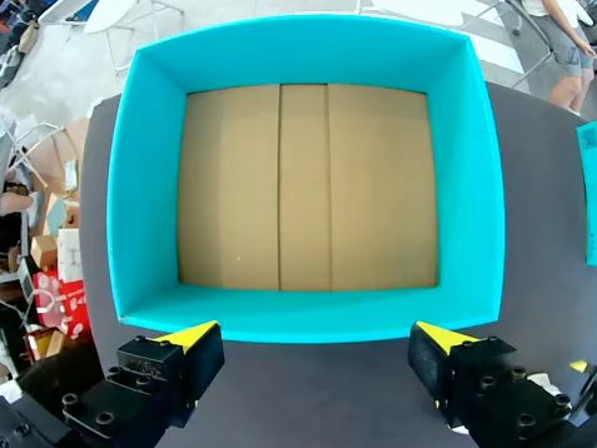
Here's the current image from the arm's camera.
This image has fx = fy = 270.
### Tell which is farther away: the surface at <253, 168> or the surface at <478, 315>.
The surface at <253, 168> is further away.

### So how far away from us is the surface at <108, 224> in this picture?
Somewhere near 8.3 inches.

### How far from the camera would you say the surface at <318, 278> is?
The surface at <318, 278> sits about 13.0 inches away.

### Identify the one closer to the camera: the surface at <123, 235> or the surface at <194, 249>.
Should be the surface at <123, 235>.

